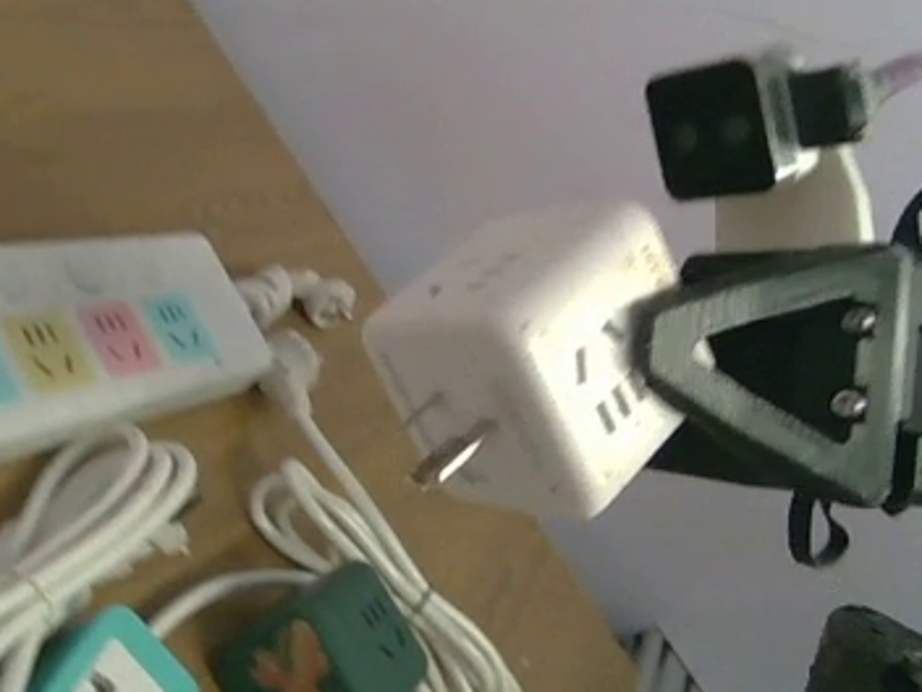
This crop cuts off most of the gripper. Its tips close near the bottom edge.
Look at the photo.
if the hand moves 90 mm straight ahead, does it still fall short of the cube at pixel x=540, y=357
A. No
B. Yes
B

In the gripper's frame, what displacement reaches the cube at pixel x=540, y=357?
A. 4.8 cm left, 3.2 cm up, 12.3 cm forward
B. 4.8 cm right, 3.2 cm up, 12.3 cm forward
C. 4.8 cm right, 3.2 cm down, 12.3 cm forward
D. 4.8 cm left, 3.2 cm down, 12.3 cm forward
C

